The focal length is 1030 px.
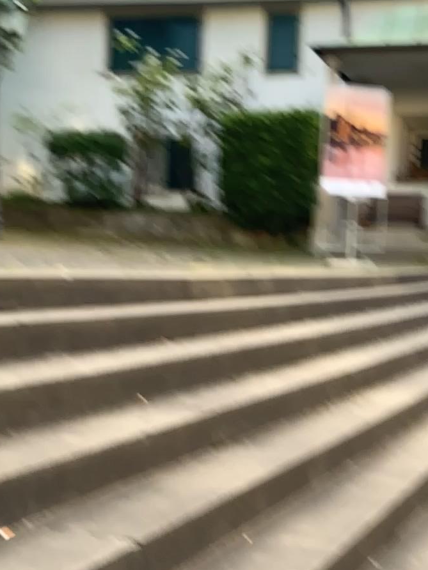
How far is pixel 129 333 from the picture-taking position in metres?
4.63

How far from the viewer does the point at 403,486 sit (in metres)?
4.27

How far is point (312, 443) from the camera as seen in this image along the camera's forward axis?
4.34m

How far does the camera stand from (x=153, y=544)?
2.83m

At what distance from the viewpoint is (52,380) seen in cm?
362

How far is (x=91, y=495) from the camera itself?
291cm

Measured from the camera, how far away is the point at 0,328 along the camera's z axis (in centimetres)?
389

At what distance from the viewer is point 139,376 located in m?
4.09
